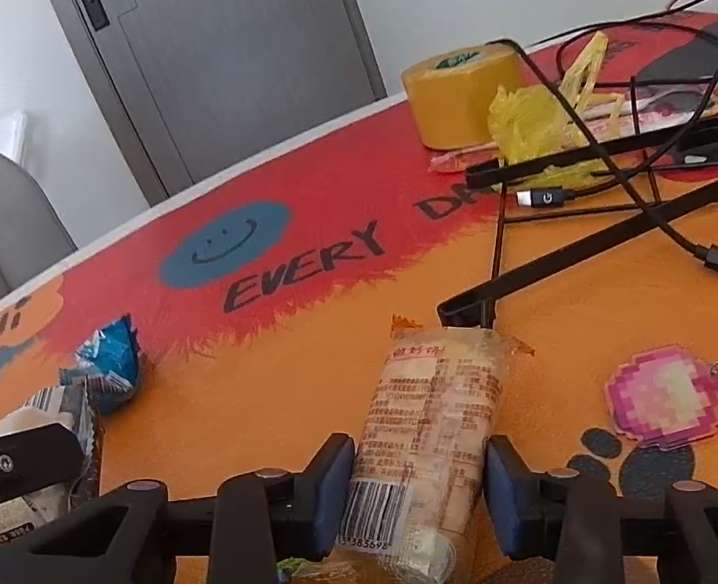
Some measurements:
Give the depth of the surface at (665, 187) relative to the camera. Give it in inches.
It's roughly 10.4 in from the lens.
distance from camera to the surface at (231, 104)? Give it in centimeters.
The camera is 181.6 cm from the surface at (231, 104).
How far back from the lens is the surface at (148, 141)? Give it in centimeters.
It's roughly 177.7 cm from the lens.
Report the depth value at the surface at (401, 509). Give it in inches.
Estimated at 4.7 in.
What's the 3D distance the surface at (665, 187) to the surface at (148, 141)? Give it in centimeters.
Approximately 178.3 cm.
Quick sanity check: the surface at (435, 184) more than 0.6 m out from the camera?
no
